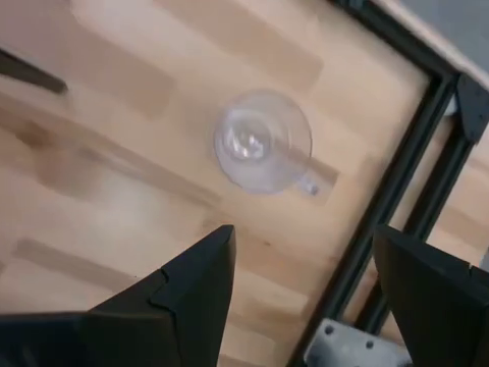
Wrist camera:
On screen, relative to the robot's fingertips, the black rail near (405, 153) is higher.
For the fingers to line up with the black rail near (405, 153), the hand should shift 12 cm to the right.
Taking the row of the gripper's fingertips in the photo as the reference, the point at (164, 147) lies above it.
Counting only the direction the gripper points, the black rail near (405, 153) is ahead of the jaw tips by 25 cm.
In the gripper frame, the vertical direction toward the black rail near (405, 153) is down.
